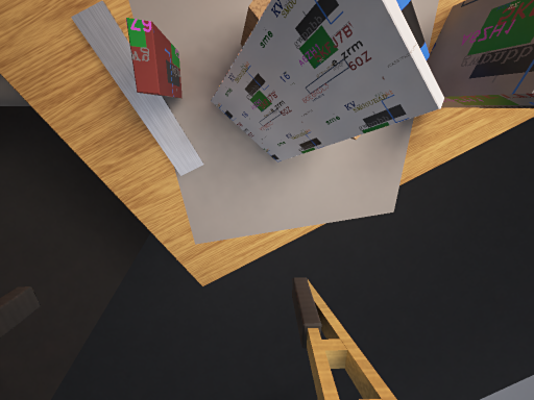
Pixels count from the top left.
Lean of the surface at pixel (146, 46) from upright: 90°
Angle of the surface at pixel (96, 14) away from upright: 90°
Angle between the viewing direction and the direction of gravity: 26°
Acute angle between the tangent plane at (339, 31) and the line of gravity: 31°
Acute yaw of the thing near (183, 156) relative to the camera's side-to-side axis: 66°
